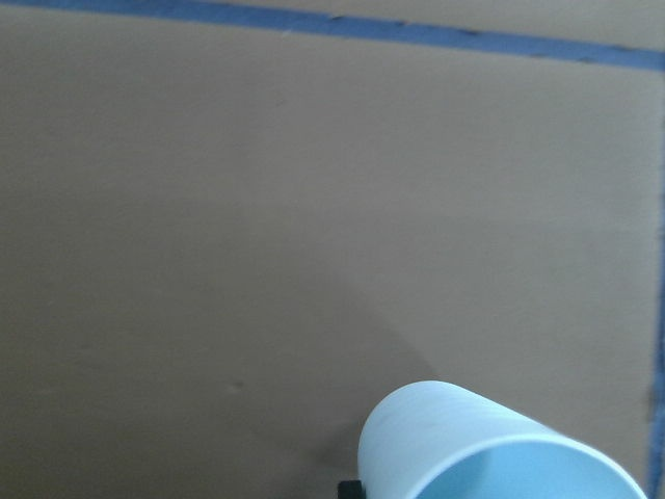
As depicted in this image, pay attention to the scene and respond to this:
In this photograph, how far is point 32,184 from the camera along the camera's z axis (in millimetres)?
205

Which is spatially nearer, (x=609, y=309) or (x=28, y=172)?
(x=28, y=172)

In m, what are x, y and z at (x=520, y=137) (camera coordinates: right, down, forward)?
(0.087, -0.053, 0.225)

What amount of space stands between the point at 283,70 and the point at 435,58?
0.070 m

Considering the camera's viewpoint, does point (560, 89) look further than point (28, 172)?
Yes

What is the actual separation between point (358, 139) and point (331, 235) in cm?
4.5

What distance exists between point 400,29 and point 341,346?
147 mm

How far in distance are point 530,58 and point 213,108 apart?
14.8 cm

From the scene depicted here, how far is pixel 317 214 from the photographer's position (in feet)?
0.709

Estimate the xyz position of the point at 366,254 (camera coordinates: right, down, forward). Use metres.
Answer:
(0.015, 0.001, 0.217)

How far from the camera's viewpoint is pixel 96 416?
0.205 m

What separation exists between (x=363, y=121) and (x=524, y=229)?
9.0 cm

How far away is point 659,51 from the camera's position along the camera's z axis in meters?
0.232

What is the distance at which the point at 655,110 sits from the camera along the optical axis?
0.231m

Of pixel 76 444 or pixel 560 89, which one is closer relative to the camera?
pixel 76 444

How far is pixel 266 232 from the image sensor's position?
0.701 ft

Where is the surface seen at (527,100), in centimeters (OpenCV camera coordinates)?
(9.1, -7.1, 22.6)

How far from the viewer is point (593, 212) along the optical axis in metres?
0.227

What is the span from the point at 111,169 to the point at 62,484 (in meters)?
0.135

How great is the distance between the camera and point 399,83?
221mm

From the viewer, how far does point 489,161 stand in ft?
0.734
